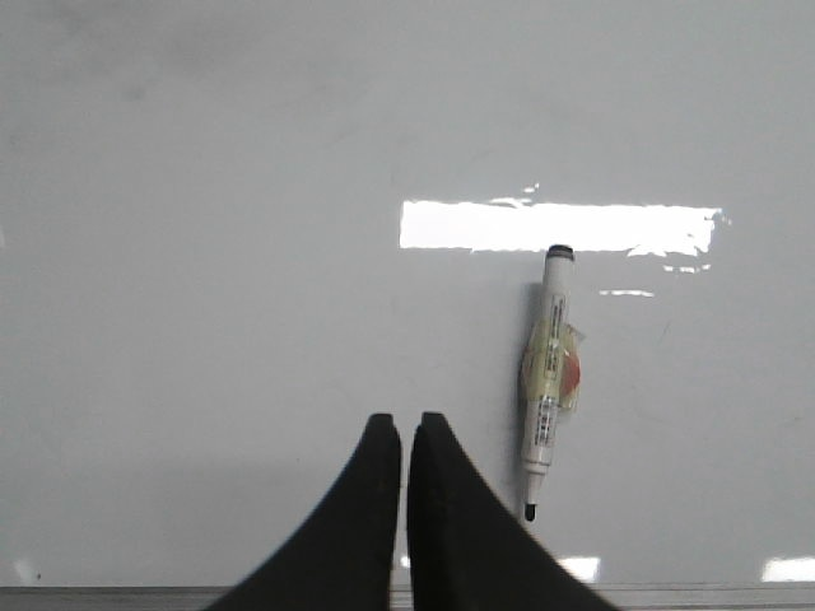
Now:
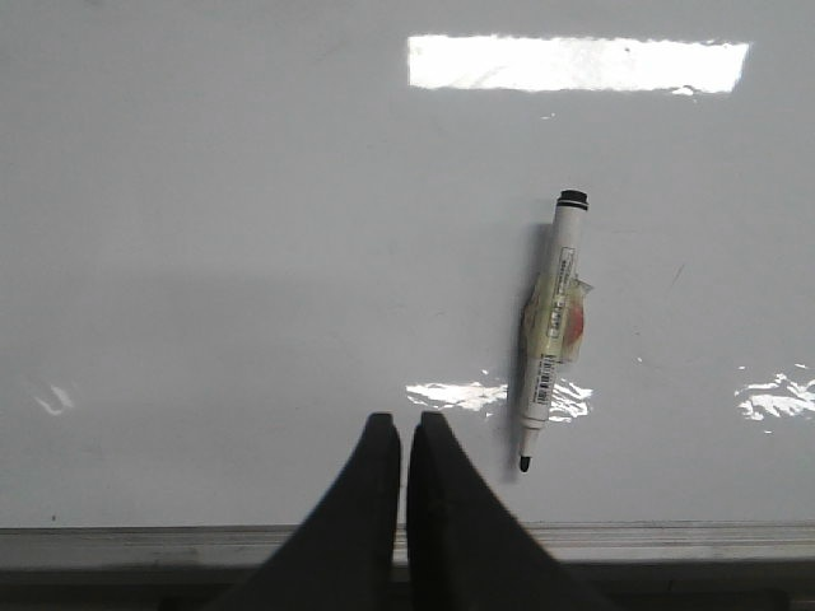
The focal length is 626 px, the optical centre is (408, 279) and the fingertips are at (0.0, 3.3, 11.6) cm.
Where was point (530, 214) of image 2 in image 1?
[522, 275]
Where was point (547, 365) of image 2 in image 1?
[546, 406]
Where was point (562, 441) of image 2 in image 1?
[566, 489]
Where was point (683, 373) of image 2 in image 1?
[679, 425]
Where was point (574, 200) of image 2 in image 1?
[562, 251]
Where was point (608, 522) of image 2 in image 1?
[619, 583]
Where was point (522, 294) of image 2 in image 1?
[519, 347]
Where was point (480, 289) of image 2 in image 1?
[478, 343]
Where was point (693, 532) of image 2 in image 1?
[709, 595]
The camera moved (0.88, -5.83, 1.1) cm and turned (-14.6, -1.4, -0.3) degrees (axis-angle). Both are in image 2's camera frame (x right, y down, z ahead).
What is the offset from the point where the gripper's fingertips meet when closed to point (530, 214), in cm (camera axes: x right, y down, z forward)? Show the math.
Same point in image 1: (522, 275)
Lens distortion: small
With the camera's turn undone = (522, 275) rotated by (14.6, 1.4, 0.3) degrees = (543, 112)
Disparity in y = 112 - 214 = -102 px
Pixels from centre = 112 - 279 = -167 px
Depth = (focal length × move down - pixels from centre × move ahead) / disparity = (626 × (-5.83) - (-167) × 1.1) / (-102) = (-3649.58 - (-183.7)) / (-102) = -3465.88 / (-102) = 34.0 cm
Right of the camera = (x - centre x) × depth / focal length = (530 - 408) × 34.0 / 626 = 6.6 cm
Down from the camera = (y - centre y) × depth / focal length = (214 - 279) × 34.0 / 626 = -3.5 cm
From the fingertips = (right, down, depth) - fingertips = (6.6, -3.5, 34.0) - (0.0, 3.3, 11.6) = (6.6, -6.8, 22.4) cm
If I closed now, would that point be between the fingertips? no
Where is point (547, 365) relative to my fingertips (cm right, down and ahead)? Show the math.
Same point in image 1: (546, 406)
Lens distortion: small
With the camera's turn undone = (546, 406) rotated by (14.6, 1.4, 0.3) degrees = (559, 246)
Disparity in y = 246 - 365 = -119 px
Pixels from centre = 246 - 279 = -33 px
Depth = (focal length × move down - pixels from centre × move ahead) / disparity = (626 × (-5.83) - (-33) × 1.1) / (-119) = (-3649.58 - (-36.3)) / (-119) = -3613.28 / (-119) = 30.4 cm
Right of the camera = (x - centre x) × depth / focal length = (547 - 408) × 30.4 / 626 = 6.8 cm
Down from the camera = (y - centre y) × depth / focal length = (365 - 279) × 30.4 / 626 = 4.2 cm
From the fingertips = (right, down, depth) - fingertips = (6.8, 4.2, 30.4) - (0.0, 3.3, 11.6) = (6.8, 0.9, 18.8) cm
If I closed now, would that point be between the fingertips? no
